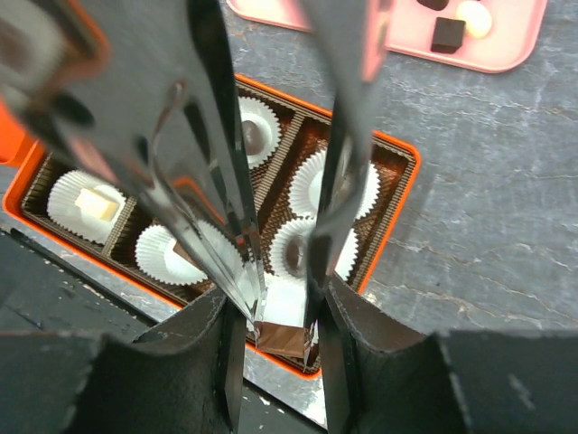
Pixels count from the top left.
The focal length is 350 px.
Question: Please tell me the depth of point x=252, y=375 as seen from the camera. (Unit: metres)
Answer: 0.325 metres

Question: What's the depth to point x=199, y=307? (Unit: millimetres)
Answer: 97 millimetres

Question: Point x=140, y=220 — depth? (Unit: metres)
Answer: 0.323 metres

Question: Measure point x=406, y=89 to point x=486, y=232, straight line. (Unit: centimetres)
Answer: 15.4 centimetres

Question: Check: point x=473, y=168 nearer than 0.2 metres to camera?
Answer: no

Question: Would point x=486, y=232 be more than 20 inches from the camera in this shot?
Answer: no

